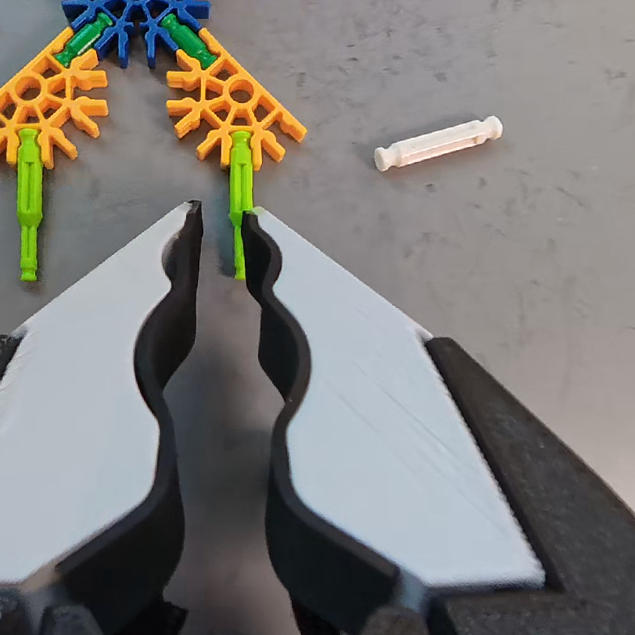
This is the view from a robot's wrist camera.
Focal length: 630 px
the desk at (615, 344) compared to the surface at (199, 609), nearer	The surface at (199, 609).
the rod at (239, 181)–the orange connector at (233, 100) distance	2.1 centimetres.
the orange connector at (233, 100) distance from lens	15.2 centimetres.
